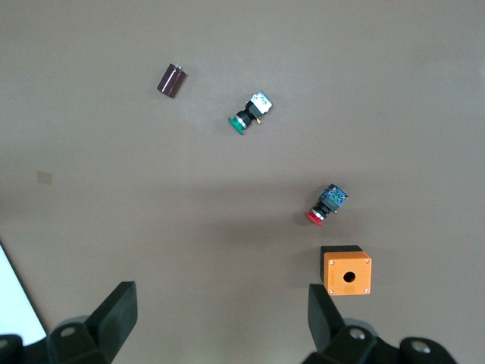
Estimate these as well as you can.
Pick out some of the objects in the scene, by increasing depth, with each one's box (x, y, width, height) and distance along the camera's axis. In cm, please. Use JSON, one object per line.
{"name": "dark brown cylinder", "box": [157, 64, 29, 34], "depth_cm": 51.1}
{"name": "orange and black box", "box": [321, 245, 51, 51], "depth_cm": 52.6}
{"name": "white glowing panel", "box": [0, 246, 45, 100], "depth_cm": 62.2}

